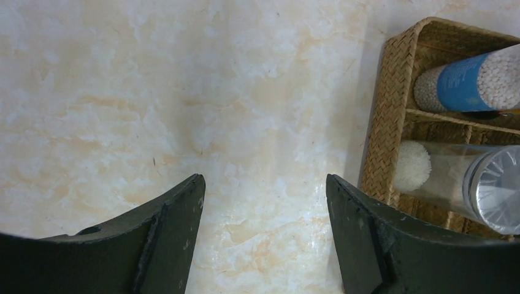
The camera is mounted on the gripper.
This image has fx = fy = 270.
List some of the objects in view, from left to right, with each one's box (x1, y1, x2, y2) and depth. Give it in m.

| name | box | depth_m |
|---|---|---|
| woven basket | [362, 17, 520, 239] | 0.330 |
| clear plastic jar | [394, 141, 520, 235] | 0.200 |
| clear plastic jar | [414, 45, 520, 112] | 0.242 |

